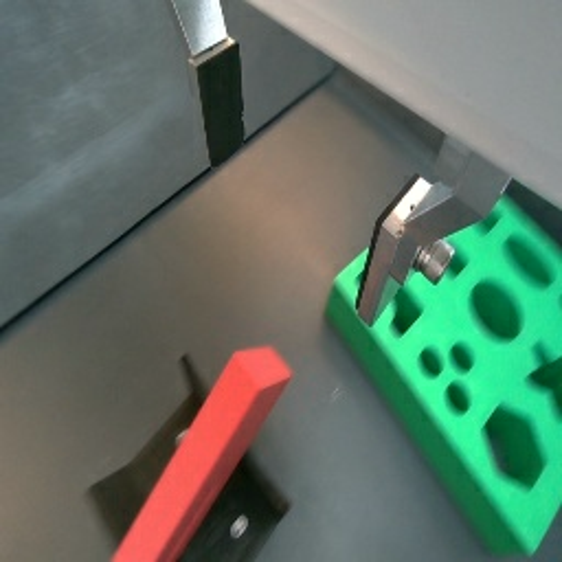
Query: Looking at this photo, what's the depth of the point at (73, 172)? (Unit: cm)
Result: That's 36.8 centimeters.
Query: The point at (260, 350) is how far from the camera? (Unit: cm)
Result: 24.3 centimeters or so.
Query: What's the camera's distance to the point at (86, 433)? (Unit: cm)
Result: Estimated at 31.8 centimeters.
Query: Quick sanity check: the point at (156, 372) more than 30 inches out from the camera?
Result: no
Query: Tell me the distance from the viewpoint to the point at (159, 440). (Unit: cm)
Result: The depth is 31.3 centimeters.
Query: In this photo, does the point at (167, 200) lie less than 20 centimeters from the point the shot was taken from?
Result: no
